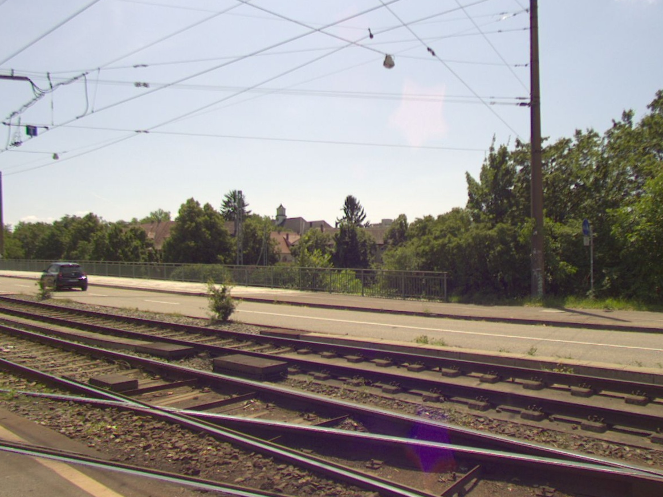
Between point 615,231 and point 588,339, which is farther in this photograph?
point 615,231

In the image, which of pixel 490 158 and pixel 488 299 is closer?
pixel 488 299

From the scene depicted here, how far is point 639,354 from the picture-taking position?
31.9ft

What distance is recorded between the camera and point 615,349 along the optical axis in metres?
10.4

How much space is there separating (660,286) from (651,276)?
0.49 metres

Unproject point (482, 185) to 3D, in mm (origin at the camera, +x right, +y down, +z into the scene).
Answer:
(6822, -2754, 25296)

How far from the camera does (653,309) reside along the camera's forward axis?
18071mm

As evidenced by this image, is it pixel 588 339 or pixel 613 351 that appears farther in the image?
pixel 588 339

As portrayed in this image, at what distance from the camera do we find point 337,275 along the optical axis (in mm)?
34120

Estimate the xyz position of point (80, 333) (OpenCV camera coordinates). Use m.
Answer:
(-5.36, 1.77, 12.47)

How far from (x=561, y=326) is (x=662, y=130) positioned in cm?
1514

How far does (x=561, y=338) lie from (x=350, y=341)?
4.74 meters

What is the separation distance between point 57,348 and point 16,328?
14.5ft

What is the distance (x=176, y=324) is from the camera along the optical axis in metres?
14.4

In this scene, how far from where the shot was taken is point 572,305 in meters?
20.0

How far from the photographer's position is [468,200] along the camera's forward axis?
2574 cm

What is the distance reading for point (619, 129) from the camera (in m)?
26.5

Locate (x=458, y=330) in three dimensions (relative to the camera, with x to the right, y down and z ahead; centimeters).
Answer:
(314, 196, 1386)

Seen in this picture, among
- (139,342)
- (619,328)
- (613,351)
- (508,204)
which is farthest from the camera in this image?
(508,204)

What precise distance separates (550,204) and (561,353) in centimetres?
1613

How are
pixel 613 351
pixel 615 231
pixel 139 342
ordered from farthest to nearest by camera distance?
1. pixel 615 231
2. pixel 139 342
3. pixel 613 351

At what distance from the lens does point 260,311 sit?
780 inches

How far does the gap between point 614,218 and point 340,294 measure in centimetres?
1232
